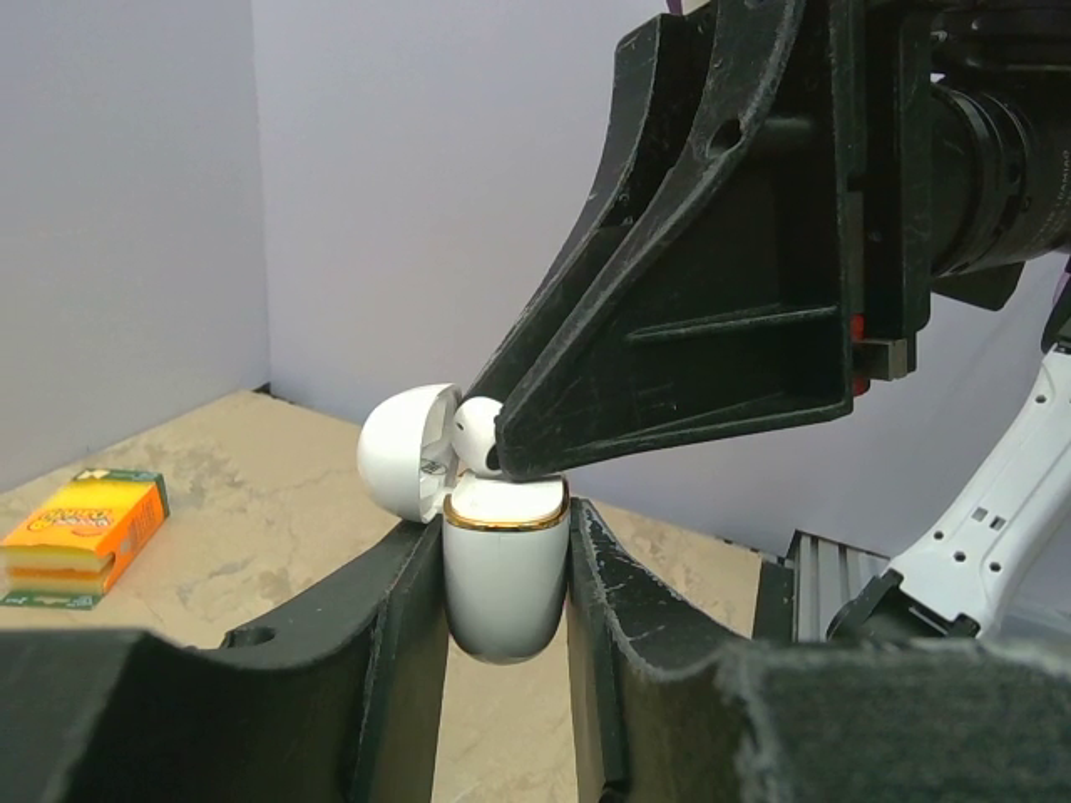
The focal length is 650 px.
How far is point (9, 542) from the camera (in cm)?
49.8
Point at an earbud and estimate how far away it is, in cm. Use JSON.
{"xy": [474, 419], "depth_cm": 13.4}
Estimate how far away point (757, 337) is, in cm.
14.5
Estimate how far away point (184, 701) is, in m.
0.038
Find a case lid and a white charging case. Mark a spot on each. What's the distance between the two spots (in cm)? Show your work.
Case lid: pixel (407, 460), depth ~ 10.5 cm
White charging case: pixel (504, 527), depth ~ 10.5 cm
Offset across the image ~ 1.9 cm
Depth offset = 10.5 - 10.5 = 0.0 cm
Total distance = sqrt(offset across the image**2 + depth offset**2) = sqrt(1.9**2 + 0.0**2) = 1.9 cm
